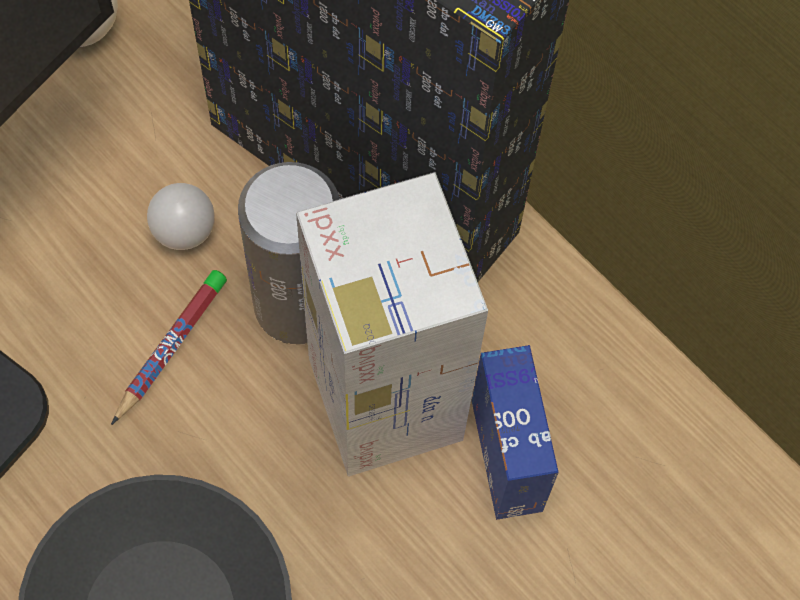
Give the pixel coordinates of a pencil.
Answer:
(171, 342)

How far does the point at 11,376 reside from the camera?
88.2 centimetres

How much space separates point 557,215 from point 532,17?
1072 mm

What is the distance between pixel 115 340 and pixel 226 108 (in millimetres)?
153

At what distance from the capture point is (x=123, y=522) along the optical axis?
0.848 m

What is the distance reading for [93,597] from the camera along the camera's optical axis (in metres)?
0.840

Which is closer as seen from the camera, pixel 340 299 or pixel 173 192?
pixel 340 299

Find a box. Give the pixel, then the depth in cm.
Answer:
(390, 321), 70.2 cm

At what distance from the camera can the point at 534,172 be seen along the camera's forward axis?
1.715 meters

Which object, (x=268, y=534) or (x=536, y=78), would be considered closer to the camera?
(x=536, y=78)

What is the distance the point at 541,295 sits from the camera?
36.25 inches

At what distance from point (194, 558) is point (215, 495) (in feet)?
0.124

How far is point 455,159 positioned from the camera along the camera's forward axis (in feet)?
2.535

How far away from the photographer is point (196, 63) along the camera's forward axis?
979 mm

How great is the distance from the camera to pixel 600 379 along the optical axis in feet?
2.954

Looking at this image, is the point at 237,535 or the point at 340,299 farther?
the point at 237,535

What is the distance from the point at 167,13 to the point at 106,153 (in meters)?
0.108

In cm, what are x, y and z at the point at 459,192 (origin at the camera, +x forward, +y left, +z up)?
(79.9, -3.1, 5.6)

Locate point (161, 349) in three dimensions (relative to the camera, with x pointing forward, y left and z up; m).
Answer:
(0.891, 0.138, -0.029)
